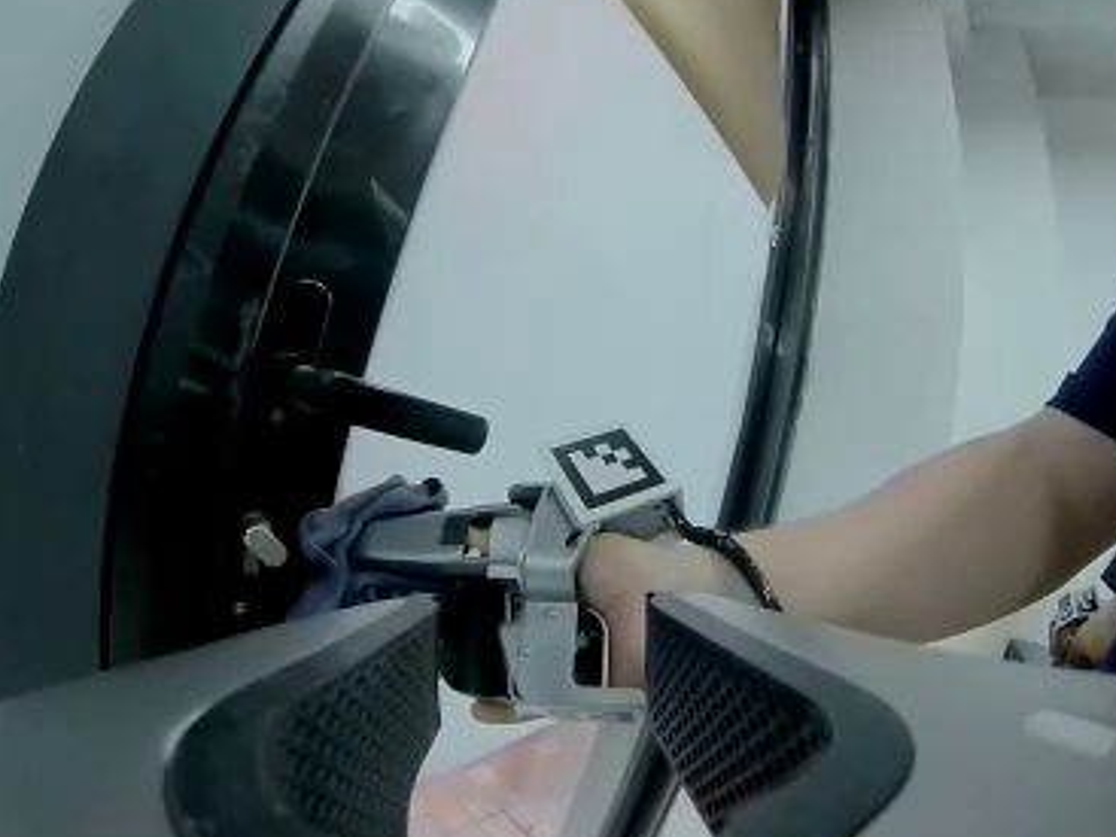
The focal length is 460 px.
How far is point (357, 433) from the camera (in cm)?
28.9
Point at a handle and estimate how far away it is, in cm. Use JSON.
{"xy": [381, 418], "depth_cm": 22.9}
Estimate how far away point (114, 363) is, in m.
0.146
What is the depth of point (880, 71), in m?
0.800
